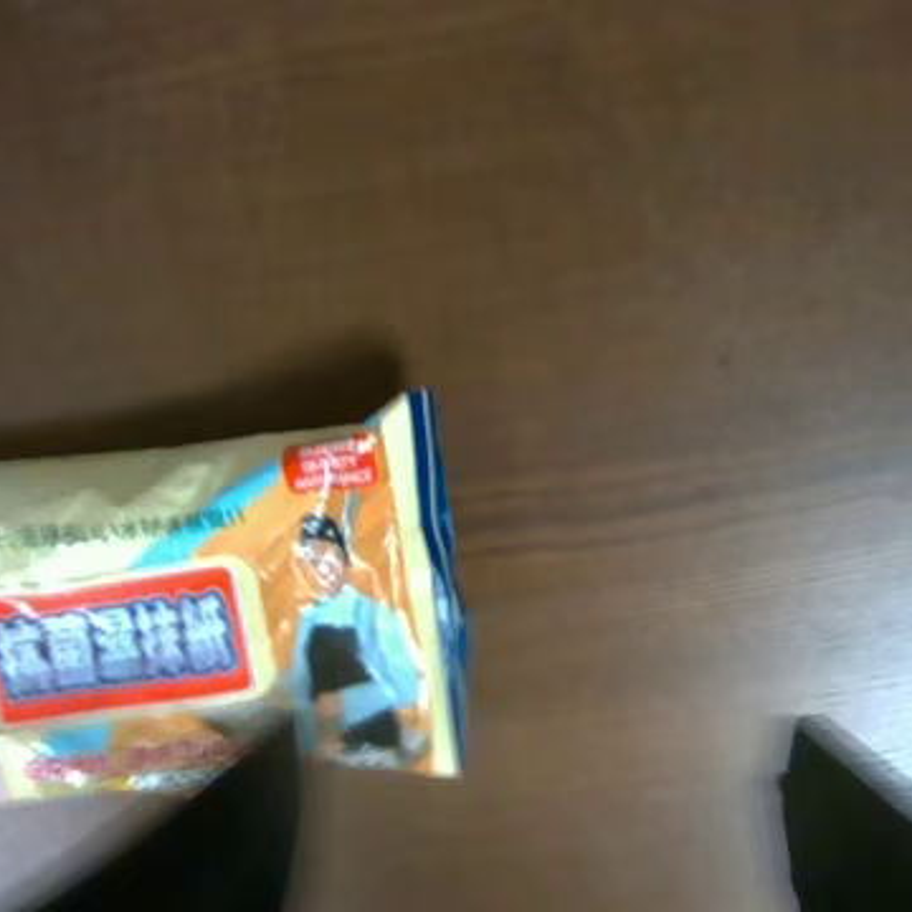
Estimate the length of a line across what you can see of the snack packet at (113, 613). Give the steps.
True span ≈ 11.3 cm
Edges: (95, 456), (135, 788)
Span in pixels = √((135 - 95)² + (788 - 456)²) = 334 px
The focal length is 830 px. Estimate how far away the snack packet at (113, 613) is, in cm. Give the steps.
Distance from the camera = focal length × true span / span in pixels = 830 × 11.3 / 334 = 28.1 cm
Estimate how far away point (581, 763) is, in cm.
31.2
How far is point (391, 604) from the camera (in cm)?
26.5
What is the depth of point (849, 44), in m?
0.259
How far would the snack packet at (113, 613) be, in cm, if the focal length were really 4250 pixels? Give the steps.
Distance from the camera = focal length × true span / span in pixels = 4250 × 11.3 / 334 = 143.8 cm
